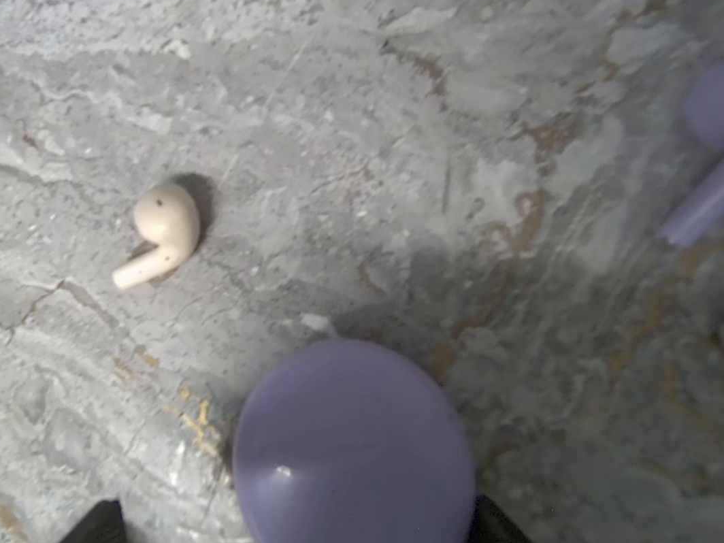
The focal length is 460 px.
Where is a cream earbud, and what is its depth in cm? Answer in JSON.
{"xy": [168, 222], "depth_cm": 11.0}
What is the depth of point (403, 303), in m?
0.10
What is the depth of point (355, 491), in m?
0.09
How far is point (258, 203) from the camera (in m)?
0.12
